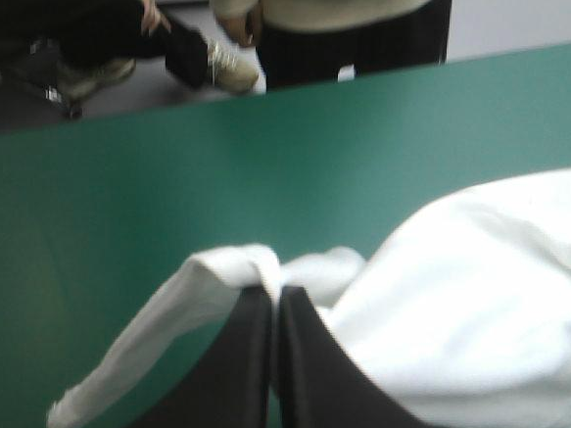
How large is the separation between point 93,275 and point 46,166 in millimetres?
162

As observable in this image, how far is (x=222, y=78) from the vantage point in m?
1.56

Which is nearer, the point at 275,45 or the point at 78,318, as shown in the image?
the point at 78,318

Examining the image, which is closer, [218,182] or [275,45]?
[218,182]

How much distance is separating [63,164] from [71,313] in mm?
191

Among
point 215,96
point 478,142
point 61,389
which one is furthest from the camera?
point 215,96

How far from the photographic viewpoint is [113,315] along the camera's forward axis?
487mm

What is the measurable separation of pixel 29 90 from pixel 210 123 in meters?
1.24

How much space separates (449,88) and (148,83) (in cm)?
126.2

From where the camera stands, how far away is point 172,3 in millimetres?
1857

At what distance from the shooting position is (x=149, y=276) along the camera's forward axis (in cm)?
50.7

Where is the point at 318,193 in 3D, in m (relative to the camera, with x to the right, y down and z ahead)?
(0.038, -0.024, 0.559)

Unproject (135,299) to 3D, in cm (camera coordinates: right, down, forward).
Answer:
(-15.3, 8.7, 49.6)

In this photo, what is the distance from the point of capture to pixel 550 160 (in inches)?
23.08

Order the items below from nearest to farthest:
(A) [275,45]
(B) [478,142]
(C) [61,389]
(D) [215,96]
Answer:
(C) [61,389], (B) [478,142], (A) [275,45], (D) [215,96]

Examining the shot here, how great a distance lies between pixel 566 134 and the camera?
60.5cm

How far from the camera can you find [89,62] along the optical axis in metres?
1.46

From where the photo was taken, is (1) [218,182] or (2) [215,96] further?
(2) [215,96]

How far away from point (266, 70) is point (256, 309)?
84.4cm

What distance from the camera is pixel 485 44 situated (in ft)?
5.31

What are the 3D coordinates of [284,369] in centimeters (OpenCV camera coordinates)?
(0.0, 3.1, 9.7)

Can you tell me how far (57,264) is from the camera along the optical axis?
513 mm

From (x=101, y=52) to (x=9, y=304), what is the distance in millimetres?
1093
